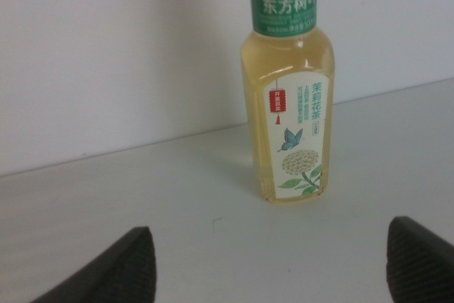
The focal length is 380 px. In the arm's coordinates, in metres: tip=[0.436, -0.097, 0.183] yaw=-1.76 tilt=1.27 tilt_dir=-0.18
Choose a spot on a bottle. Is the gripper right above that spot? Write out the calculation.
Bottle: at (288, 111)
Going straight down, the gripper lands: below the image
Offset right in the image ≈ 0.013 m
Offset up in the image ≈ 0.146 m
Image right, in the arm's axes = (cos(yaw), sin(yaw)) = (cos(-1.76), sin(-1.76)) = (-0.188, -0.982)
Image up, in the arm's axes = (-sin(yaw), cos(yaw)) = (0.982, -0.188)
Move = offset right * image right + offset up * image up = 0.013 * (-0.188, -0.982) + 0.146 * (0.982, -0.188) = (0.141, -0.040) m
New position = tip + move = (0.436, -0.097) + (0.141, -0.040) = (0.577, -0.137) m
Distance to move = sqrt(0.141^2 + (-0.040)^2) = 0.147 m
Lined up (within 0.02 m)? 0.147 >= 0.02, so no
